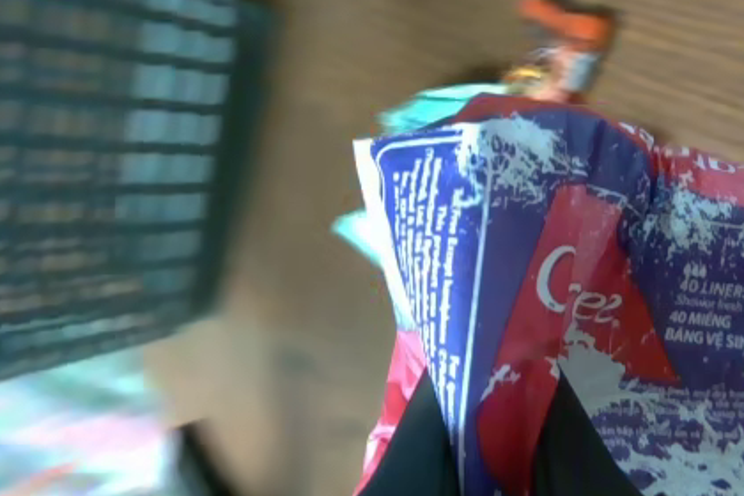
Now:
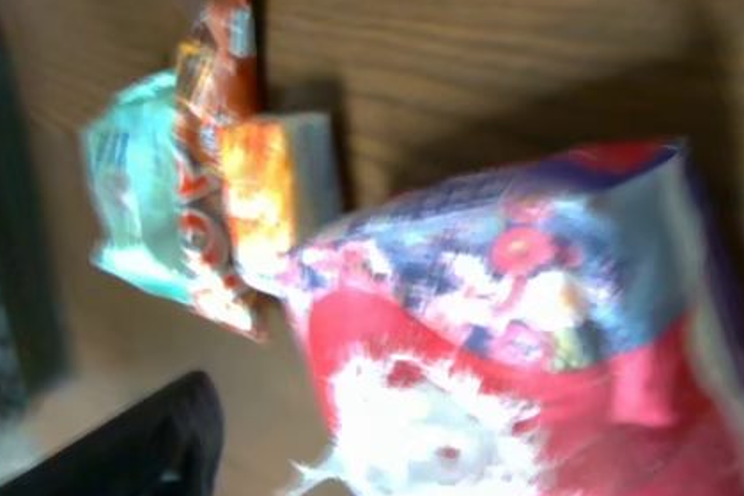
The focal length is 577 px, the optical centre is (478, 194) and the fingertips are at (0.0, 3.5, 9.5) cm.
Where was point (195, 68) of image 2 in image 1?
[527, 89]
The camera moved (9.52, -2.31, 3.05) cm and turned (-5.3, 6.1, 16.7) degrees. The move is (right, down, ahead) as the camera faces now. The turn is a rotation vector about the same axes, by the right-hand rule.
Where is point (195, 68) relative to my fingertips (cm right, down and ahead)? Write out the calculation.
Same point in image 1: (527, 89)
Lens distortion: small
Corrected for the turn = (527, 89) rotated by (5.3, -6.1, -16.7) degrees = (426, 33)
Disparity in x = 426 - 195 = 231 px
Pixels from centre = 426 - 478 = -52 px
Depth = (focal length · move right - pixels from centre · move ahead) / disparity = (577 · 9.52 - (-52) · 3.05) / 231 = (5493.04 - (-158.6)) / 231 = 5651.64 / 231 = 24.5 cm
Right of the camera = (x - centre x) · depth / focal length = (195 - 478) · 24.5 / 577 = -12.0 cm
Down from the camera = (y - centre y) · depth / focal length = (68 - 194) · 24.5 / 577 = -5.4 cm
Offset = (right, down, depth) - fingertips = (-12.0, -5.4, 24.5) - (0.0, 3.5, 9.5) = (-12.0, -8.9, 15.0) cm
Between the fingers? no
